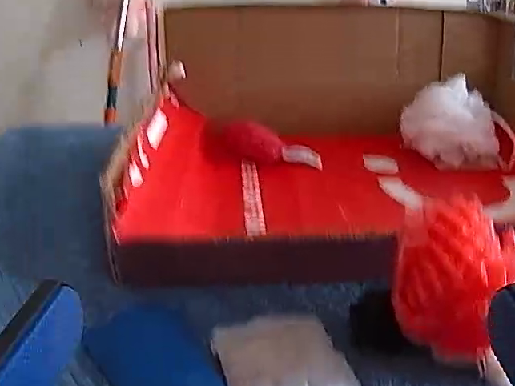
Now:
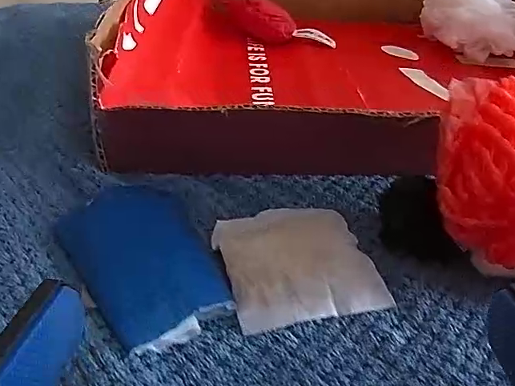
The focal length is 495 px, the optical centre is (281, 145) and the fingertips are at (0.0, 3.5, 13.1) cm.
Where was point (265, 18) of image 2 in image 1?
[257, 143]
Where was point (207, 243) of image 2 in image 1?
[207, 350]
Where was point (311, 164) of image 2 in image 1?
[296, 278]
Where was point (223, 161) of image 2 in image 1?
[221, 280]
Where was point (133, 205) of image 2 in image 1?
[147, 320]
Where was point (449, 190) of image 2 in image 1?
[401, 300]
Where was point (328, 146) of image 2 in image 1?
[310, 263]
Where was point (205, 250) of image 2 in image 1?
[206, 355]
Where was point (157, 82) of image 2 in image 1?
[163, 216]
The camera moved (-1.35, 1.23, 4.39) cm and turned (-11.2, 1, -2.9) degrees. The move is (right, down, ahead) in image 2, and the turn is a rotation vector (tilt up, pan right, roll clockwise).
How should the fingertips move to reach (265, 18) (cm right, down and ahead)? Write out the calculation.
Same point in image 1: (257, 143)
Lens distortion: too large to triangulate
Estimated depth ≈ 36.4 cm
Right of the camera ≈ -1.2 cm
Down from the camera ≈ -9.5 cm
From the fingertips = (right, down, depth) - fingertips = (-1.2, -9.5, 36.4) - (0.0, 3.5, 13.1) = (-1.2, -13.0, 23.3) cm
Is that point where the fingertips would close? no
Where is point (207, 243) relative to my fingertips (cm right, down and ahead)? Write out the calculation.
Same point in image 1: (207, 350)
Lens distortion: too large to triangulate
Estimated depth ≈ 18.5 cm
Right of the camera = (x - centre x) × depth / focal length = (207 - 281) × 18.5 / 495 = -2.8 cm
Down from the camera = (y - centre y) × depth / focal length = (243 - 145) × 18.5 / 495 = 3.7 cm
From the fingertips = (right, down, depth) - fingertips = (-2.8, 3.7, 18.5) - (0.0, 3.5, 13.1) = (-2.8, 0.2, 5.4) cm
Is that point where the fingertips would close? no
